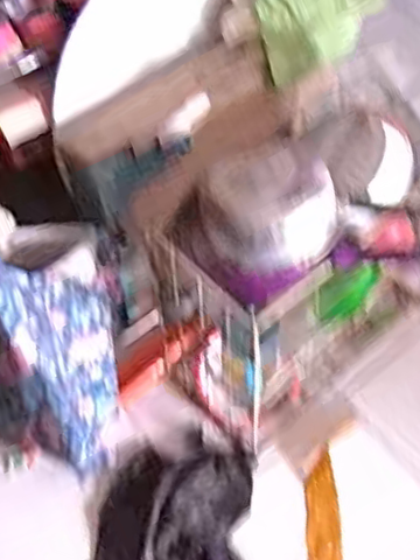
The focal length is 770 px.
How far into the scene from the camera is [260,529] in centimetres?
124.4

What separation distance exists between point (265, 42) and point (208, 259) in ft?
1.47

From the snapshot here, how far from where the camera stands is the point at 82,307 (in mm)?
1180

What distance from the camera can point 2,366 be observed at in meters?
1.21

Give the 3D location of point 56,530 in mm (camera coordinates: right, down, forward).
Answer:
(-236, 386, 1271)

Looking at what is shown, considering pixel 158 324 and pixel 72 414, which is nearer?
pixel 72 414

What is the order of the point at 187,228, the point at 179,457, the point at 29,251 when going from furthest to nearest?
the point at 179,457 → the point at 29,251 → the point at 187,228

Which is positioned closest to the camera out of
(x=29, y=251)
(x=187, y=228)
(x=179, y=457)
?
(x=187, y=228)

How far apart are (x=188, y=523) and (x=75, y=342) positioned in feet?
1.14

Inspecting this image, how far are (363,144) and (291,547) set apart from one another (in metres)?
0.64

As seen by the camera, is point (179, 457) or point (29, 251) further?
point (179, 457)

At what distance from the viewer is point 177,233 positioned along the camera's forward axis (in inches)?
42.13

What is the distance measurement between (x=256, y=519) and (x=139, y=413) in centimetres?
26.9

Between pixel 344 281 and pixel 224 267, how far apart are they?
18.9 centimetres

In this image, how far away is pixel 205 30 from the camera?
1279 millimetres

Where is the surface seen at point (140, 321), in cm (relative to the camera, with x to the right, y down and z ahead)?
(-12.5, 7.4, 144.0)

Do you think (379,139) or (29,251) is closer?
(379,139)

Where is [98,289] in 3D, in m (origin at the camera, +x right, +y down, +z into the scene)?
(-0.169, 0.013, 1.205)

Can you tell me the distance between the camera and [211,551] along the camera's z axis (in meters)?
1.24

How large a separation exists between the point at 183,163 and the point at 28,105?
10.60 inches

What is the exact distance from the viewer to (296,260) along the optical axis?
3.218 feet

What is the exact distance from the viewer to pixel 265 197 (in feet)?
3.16

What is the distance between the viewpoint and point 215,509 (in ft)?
4.15
